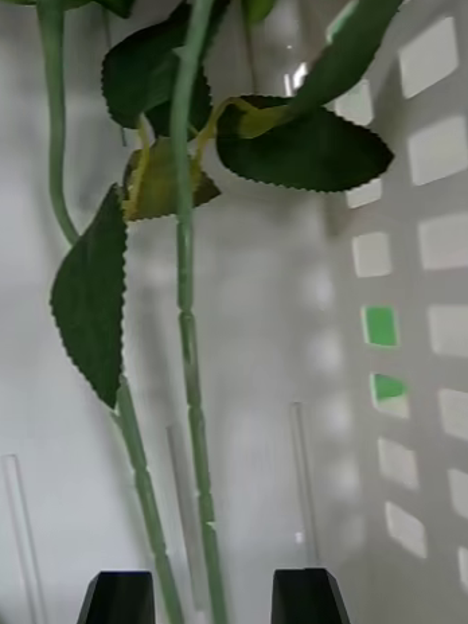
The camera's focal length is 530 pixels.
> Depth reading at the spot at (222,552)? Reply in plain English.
Maybe 7.9 inches.
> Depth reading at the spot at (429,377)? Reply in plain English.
Maybe 6.6 inches.
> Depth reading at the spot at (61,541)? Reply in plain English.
Maybe 7.2 inches.
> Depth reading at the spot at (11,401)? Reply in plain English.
Maybe 7.1 inches.
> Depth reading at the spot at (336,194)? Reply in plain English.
Maybe 7.9 inches.
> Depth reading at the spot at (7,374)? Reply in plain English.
Maybe 7.0 inches.
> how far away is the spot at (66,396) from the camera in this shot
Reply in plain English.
It's roughly 7.2 inches from the lens.
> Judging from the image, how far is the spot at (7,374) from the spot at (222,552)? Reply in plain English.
It's about 4.1 inches.
